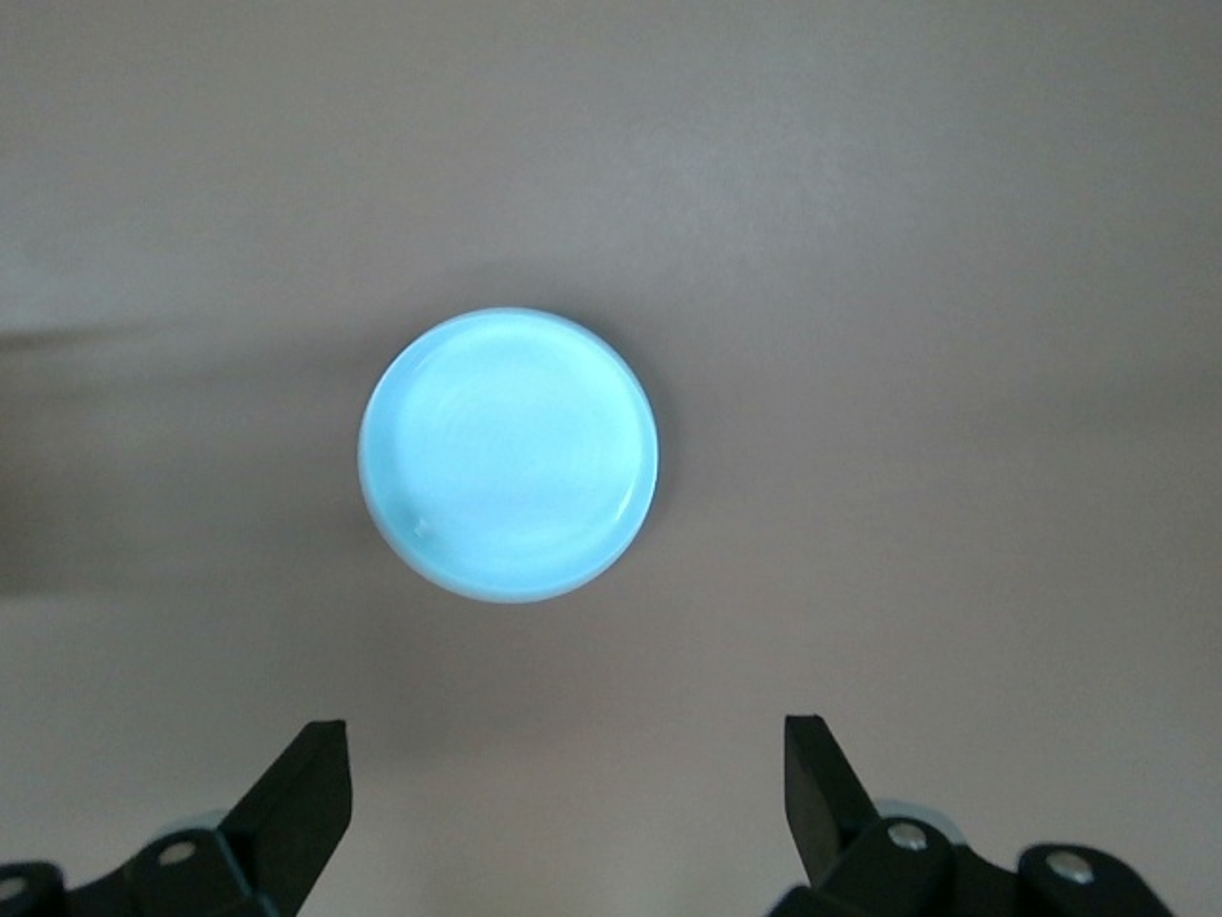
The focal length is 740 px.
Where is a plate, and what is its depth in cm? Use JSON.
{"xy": [506, 457], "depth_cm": 48.1}
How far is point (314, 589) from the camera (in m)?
0.499
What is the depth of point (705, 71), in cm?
42.7
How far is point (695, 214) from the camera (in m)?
0.447
